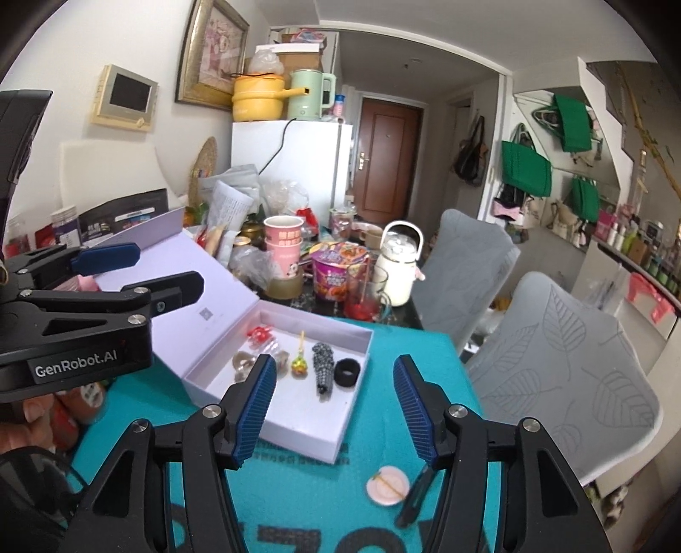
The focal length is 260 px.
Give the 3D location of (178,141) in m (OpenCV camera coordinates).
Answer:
(-0.526, -0.503, 0.665)

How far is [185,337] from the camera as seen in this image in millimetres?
341

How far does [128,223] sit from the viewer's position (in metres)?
0.38

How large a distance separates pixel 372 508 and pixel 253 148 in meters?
1.18

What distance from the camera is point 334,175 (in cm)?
102.0

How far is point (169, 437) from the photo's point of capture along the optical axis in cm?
6.4

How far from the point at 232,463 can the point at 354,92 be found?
402.9 cm

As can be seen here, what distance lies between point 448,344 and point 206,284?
1.556 ft

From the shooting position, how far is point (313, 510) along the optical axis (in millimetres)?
223

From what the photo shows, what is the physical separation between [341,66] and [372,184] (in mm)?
1906

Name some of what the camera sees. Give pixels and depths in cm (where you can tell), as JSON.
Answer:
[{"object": "black clip", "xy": [415, 493], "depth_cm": 23.2}, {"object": "red bow", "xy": [261, 334], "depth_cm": 44.9}, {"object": "lilac box", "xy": [297, 443], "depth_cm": 27.8}, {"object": "black ring", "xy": [347, 372]}, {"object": "small lollipop-like charm", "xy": [299, 364], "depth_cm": 40.0}]

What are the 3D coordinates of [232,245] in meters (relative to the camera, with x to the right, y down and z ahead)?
(-0.212, -0.093, 0.508)

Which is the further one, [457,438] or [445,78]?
[445,78]

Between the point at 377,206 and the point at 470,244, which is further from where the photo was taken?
the point at 377,206

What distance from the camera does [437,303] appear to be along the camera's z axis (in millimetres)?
835

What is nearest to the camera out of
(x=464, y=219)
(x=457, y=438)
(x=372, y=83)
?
(x=457, y=438)

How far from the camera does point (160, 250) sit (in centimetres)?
40.3

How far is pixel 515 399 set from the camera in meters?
0.40
